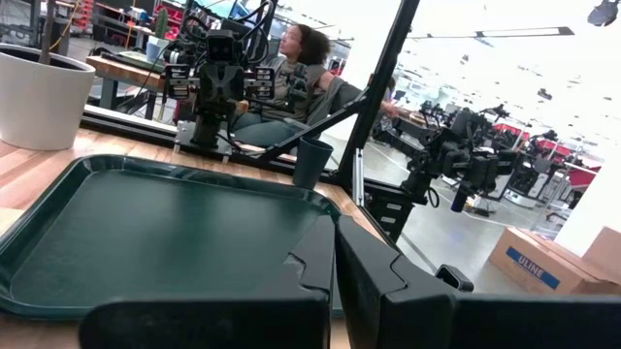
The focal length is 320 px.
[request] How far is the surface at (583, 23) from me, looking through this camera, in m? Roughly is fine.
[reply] 3.84 m.
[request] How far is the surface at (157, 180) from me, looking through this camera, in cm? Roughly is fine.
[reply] 54 cm.
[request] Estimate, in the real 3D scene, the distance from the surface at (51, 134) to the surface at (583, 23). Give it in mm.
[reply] 5351 mm.
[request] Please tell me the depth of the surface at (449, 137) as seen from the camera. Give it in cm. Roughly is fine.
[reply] 84 cm.
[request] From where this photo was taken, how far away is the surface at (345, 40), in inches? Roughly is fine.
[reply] 197 in.
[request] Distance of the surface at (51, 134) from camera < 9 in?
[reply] No.
